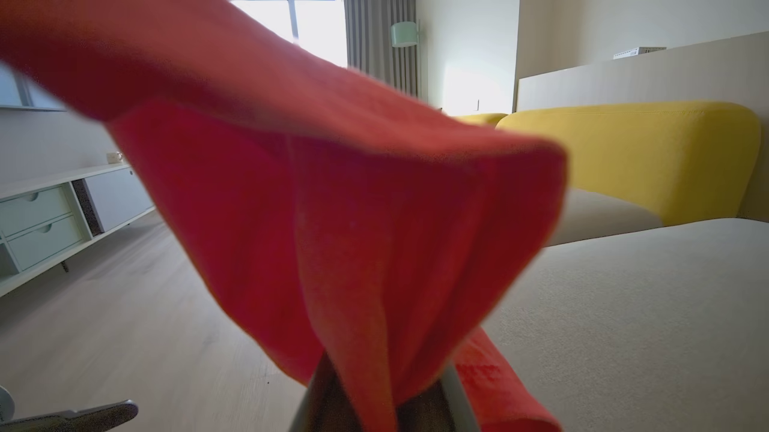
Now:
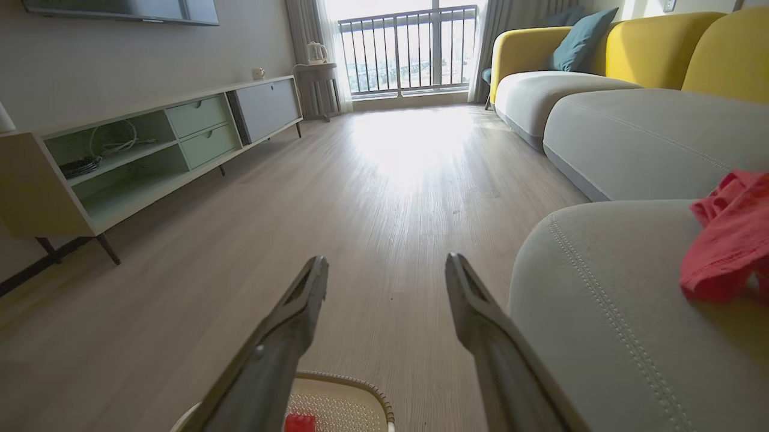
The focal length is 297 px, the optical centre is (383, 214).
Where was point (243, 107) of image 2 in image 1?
[92, 194]
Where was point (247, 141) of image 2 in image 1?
[99, 231]
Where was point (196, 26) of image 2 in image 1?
[37, 111]
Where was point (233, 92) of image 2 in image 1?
[81, 180]
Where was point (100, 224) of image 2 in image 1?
out of view
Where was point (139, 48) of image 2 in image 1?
out of view
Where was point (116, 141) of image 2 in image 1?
out of view
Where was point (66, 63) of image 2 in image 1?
out of view
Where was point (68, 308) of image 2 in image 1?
out of view
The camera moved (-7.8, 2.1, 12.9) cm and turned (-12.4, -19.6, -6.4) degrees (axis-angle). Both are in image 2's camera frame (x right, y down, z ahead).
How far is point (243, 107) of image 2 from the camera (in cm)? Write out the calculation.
Same point in image 1: (92, 194)
Lens distortion: too large to triangulate
Estimated depth ≈ 179.0 cm
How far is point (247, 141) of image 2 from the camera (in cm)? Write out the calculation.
Same point in image 1: (99, 231)
Lens distortion: too large to triangulate
Estimated depth ≈ 184.9 cm
